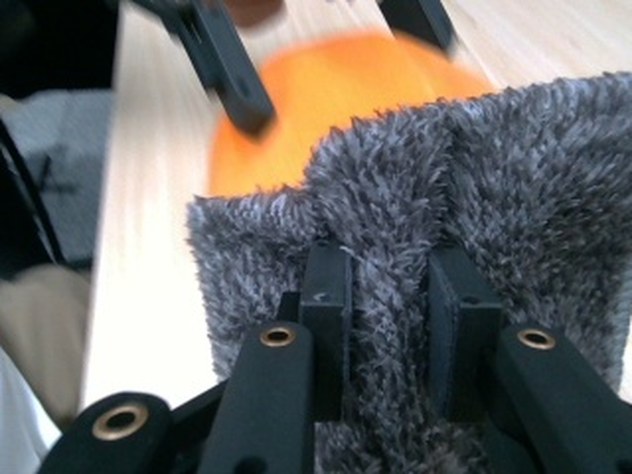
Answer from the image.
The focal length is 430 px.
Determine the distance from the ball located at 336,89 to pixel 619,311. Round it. Around 0.09 m.
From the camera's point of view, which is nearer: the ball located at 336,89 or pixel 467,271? Pixel 467,271.
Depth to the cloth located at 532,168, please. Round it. Around 0.08 m.
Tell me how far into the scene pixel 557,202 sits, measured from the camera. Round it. Around 0.08 m.
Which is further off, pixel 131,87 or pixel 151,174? Pixel 131,87.
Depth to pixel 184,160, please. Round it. Around 0.27 m.
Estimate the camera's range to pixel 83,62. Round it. Around 1.23 m.
